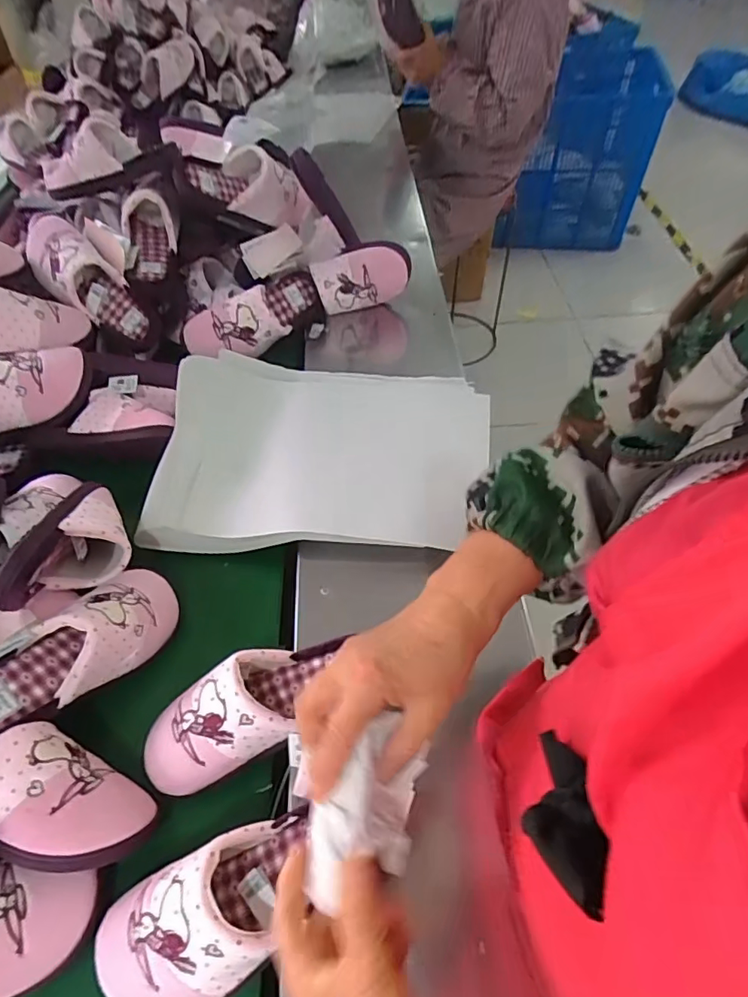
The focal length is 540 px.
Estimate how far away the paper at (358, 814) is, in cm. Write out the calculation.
Edge pixels: (372, 721), (336, 912)
True span ≈ 11.3 cm
Apparent span = √((372 − 336)² + (912 − 721)²) = 194 px
Distance from the camera = focal length × true span / apparent span = 540 × 11.3 / 194 = 31.5 cm
